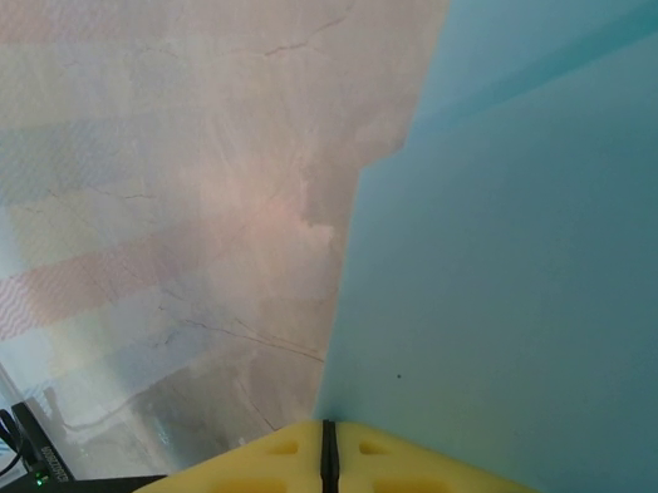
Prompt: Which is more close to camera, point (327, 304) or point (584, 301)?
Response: point (584, 301)

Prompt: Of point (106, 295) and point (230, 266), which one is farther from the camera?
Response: point (106, 295)

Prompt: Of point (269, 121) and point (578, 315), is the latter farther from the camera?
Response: no

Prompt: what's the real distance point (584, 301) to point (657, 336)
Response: approximately 7 millimetres

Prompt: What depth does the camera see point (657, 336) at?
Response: approximately 48 millimetres

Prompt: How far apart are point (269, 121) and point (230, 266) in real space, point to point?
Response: approximately 35 millimetres

